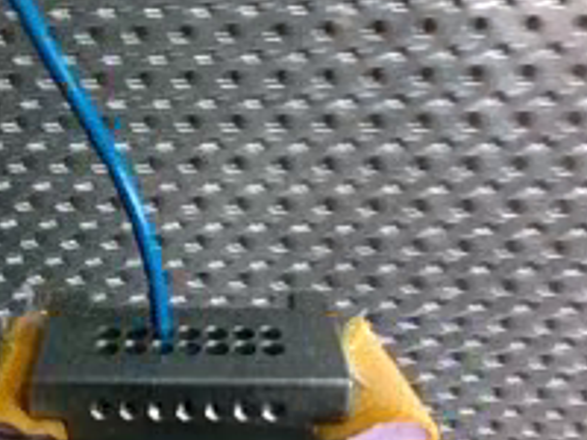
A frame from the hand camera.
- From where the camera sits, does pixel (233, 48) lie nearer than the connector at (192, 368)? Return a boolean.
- False
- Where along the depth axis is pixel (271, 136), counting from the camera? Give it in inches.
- 15.4 inches.
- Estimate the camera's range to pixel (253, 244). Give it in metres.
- The camera is 0.415 metres from pixel (253, 244).
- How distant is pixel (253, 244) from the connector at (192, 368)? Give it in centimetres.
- It's about 30.1 centimetres.
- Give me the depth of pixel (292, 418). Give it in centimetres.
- It's 11.4 centimetres away.
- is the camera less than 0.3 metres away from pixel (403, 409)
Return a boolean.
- True
